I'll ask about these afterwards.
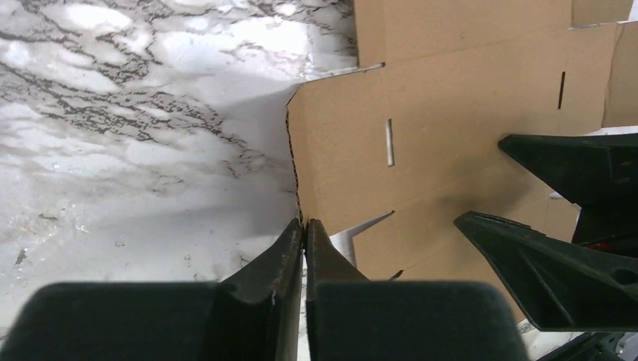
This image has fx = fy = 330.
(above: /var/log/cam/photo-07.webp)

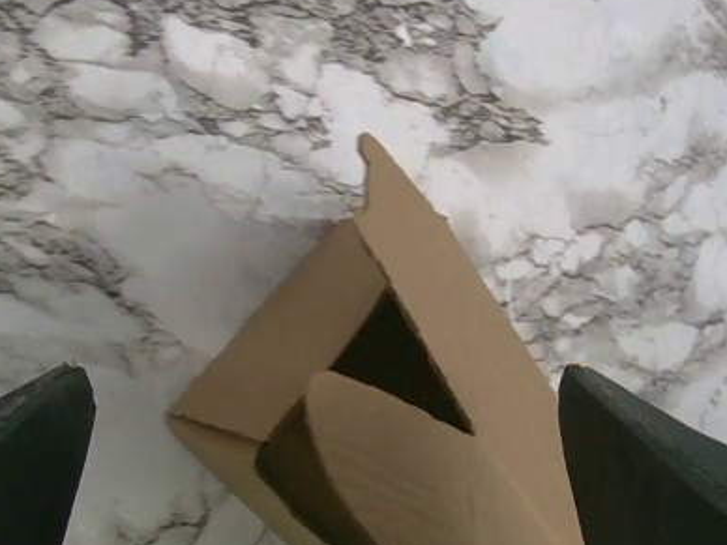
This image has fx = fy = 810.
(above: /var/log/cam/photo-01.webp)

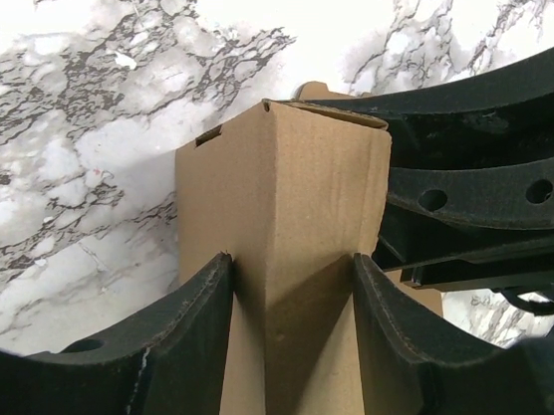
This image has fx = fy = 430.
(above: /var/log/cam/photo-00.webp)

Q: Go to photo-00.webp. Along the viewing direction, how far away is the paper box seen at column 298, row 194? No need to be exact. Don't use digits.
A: One hundred thirty-one millimetres
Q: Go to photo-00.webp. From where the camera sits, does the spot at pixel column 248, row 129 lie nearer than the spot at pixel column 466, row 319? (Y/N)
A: Y
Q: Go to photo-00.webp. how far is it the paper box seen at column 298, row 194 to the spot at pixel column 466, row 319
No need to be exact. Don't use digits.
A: Two hundred eighty-four millimetres
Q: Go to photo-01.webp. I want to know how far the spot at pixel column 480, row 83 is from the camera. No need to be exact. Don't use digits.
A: Three hundred thirty-four millimetres
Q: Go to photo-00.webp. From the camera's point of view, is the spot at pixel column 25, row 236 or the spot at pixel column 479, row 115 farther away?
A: The spot at pixel column 25, row 236
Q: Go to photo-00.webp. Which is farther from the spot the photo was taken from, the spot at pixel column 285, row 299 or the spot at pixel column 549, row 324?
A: The spot at pixel column 549, row 324
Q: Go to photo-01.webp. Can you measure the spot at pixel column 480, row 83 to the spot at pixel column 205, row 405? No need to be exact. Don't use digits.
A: One hundred seventy-nine millimetres
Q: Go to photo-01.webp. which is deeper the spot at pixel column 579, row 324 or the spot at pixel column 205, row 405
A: The spot at pixel column 579, row 324
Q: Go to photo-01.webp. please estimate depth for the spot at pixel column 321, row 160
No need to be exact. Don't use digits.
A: Two hundred eighty-three millimetres
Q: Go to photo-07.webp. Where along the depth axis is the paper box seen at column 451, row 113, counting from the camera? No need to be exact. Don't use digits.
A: Two hundred seventeen millimetres
